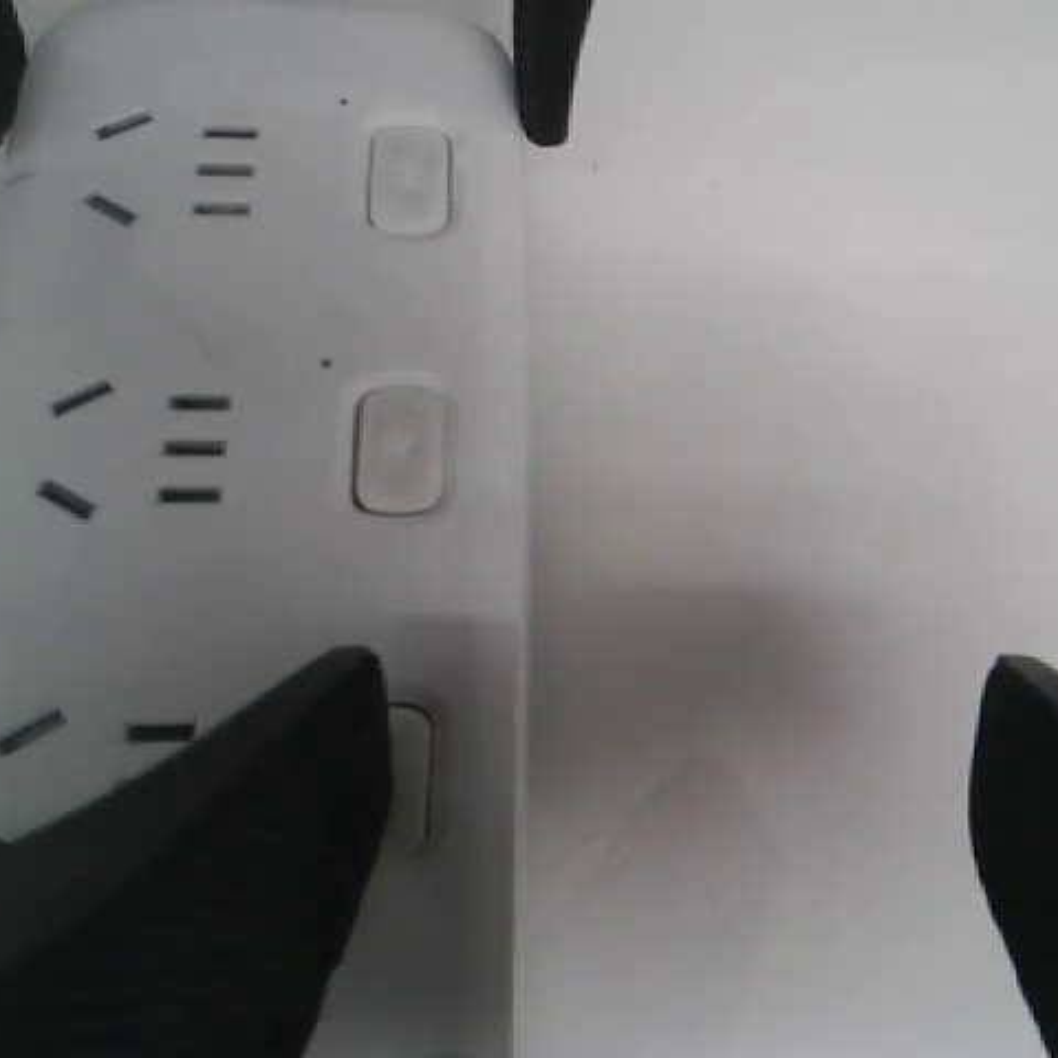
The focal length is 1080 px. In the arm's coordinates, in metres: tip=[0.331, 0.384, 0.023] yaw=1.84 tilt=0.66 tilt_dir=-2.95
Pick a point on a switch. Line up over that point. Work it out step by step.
Switch: at (413, 774)
Where the gripper would land: (660, 792)
Gap right in the picture ≈ -0.031 m
Gap up in the picture ≈ 0.001 m
Picture right, in the arm's axes = (cos(yaw), sin(yaw)) = (cos(1.84), sin(1.84)) = (-0.266, 0.964)
Picture up, in the arm's axes = (-sin(yaw), cos(yaw)) = (-0.964, -0.266)
Move = gap right * picture right + gap up * picture up = -0.031 * (-0.266, 0.964) + 0.001 * (-0.964, -0.266) = (0.007, -0.030) m
Target = tip + move = (0.331, 0.384) + (0.007, -0.030) = (0.338, 0.354) m
Length of the move = sqrt(0.007^2 + (-0.030)^2) = 0.031 m
Already lined up (within 0.02 m)? 0.031 >= 0.02, so no
